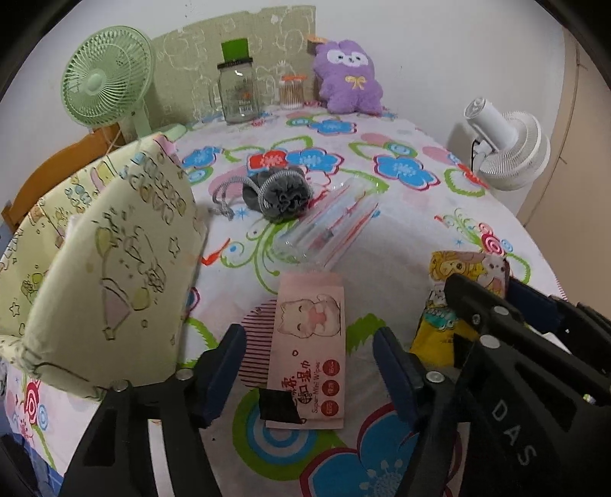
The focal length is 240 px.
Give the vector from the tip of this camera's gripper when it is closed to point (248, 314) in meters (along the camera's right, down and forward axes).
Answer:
(-0.037, -0.005, 0.013)

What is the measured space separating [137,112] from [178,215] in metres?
0.451

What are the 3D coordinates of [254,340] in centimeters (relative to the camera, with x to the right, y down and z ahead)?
(-3.2, 4.3, 13.2)

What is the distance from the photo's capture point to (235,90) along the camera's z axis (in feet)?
1.109

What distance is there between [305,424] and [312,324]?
0.055 meters

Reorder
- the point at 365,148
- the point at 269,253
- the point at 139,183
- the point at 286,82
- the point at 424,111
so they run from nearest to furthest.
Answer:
1. the point at 139,183
2. the point at 269,253
3. the point at 365,148
4. the point at 286,82
5. the point at 424,111

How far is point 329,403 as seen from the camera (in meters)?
0.104

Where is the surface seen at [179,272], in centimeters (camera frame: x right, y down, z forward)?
(-8.2, 0.3, 13.3)

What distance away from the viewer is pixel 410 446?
87 millimetres

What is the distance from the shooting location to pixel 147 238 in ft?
0.327

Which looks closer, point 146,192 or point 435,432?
point 435,432

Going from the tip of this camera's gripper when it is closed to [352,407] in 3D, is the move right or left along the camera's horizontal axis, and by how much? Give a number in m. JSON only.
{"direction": "right", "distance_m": 0.023}

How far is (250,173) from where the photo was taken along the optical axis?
0.825 ft

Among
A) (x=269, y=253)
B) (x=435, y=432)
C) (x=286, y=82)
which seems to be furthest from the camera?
(x=286, y=82)

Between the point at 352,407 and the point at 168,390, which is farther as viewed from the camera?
the point at 352,407

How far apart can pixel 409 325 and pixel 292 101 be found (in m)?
0.510

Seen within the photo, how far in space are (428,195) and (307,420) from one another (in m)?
0.226

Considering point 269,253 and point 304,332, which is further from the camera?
point 269,253

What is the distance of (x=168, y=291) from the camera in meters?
0.117

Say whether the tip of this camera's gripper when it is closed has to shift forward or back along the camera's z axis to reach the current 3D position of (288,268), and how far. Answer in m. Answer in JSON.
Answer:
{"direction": "forward", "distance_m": 0.033}

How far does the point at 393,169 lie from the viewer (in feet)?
0.807

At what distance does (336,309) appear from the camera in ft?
0.431

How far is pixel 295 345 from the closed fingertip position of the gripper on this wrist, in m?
0.014

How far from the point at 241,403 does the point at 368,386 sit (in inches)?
2.72

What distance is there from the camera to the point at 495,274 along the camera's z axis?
99 millimetres

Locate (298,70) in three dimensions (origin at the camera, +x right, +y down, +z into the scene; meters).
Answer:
(-0.022, -0.477, 0.424)

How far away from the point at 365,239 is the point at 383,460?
15.1 cm
